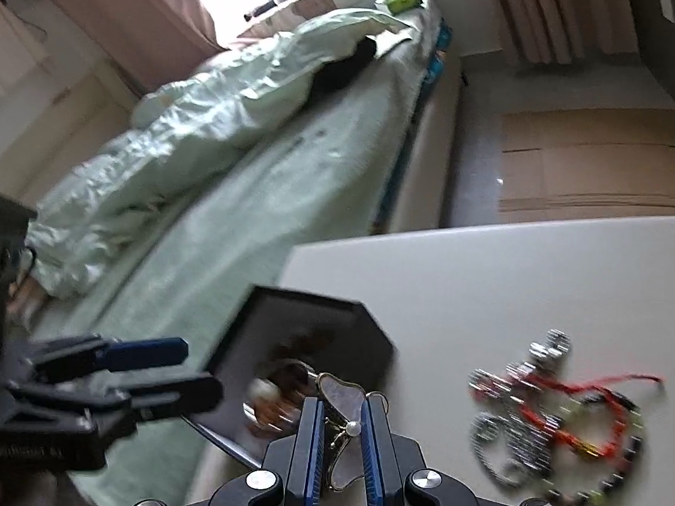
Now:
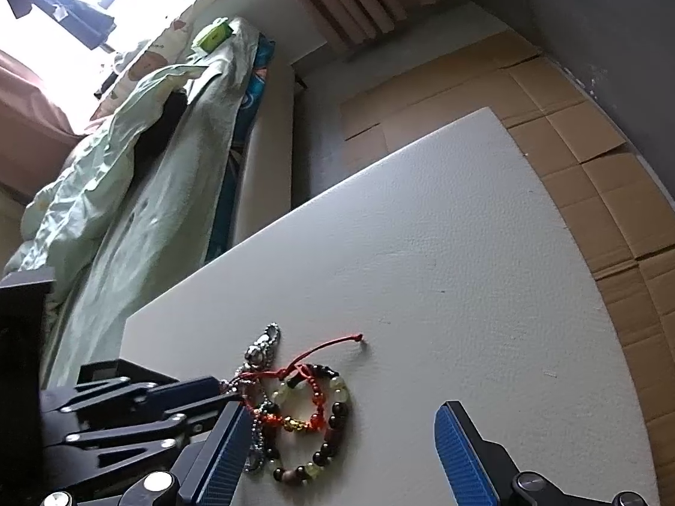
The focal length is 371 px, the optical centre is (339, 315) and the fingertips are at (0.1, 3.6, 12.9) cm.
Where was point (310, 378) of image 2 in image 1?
[614, 404]
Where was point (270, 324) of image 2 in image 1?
[558, 332]
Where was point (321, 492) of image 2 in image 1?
out of view
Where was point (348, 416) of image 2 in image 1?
[639, 455]
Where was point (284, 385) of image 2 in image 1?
[577, 403]
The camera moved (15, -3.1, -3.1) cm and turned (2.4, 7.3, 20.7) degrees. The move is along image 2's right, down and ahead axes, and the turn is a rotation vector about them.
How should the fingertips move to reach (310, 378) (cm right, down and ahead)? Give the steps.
Match in image 1: (614, 404)
Lens distortion: too large to triangulate
Estimated depth ~ 19.8 cm
Right of the camera = (x - centre x) * depth / focal length = (310 - 339) * 19.8 / 371 = -1.5 cm
Down from the camera = (y - centre y) * depth / focal length = (378 - 315) * 19.8 / 371 = 3.4 cm
Offset = (right, down, depth) - fingertips = (-1.5, 3.4, 19.8) - (0.1, 3.6, 12.9) = (-1.6, -0.2, 6.9) cm
Between the fingers? no
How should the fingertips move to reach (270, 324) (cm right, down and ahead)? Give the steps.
Match in image 1: (558, 332)
Lens distortion: too large to triangulate
Estimated depth ~ 24.7 cm
Right of the camera = (x - centre x) * depth / focal length = (270 - 339) * 24.7 / 371 = -4.6 cm
Down from the camera = (y - centre y) * depth / focal length = (324 - 315) * 24.7 / 371 = 0.6 cm
Offset = (right, down, depth) - fingertips = (-4.6, 0.6, 24.7) - (0.1, 3.6, 12.9) = (-4.7, -3.0, 11.8) cm
Between the fingers? no
